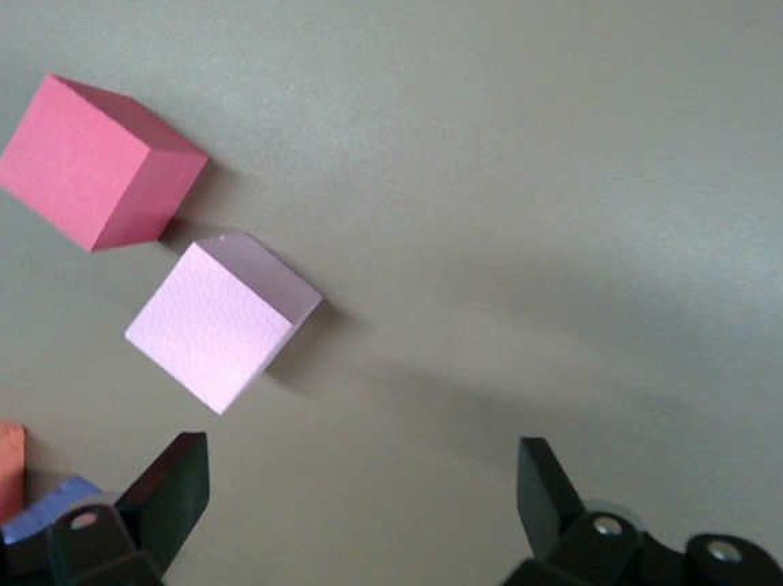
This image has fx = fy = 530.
<question>Quick one: is the gripper right or left of the red block seen at x=94, y=161 in the frame?</question>
<answer>Right</answer>
<question>Taking the red block seen at x=94, y=161 as the fixed target, in which direction, right or left, must the pale pink block seen at x=223, y=322 travel within the frame?</question>
<answer>Left</answer>
<question>Should the gripper go down or up in the frame to widen its gap from the pale pink block seen at x=223, y=322?</question>
<answer>Down</answer>
<question>For reaching the red block seen at x=94, y=161, does the pale pink block seen at x=223, y=322 go up or down in the picture?</question>
<answer>Up</answer>
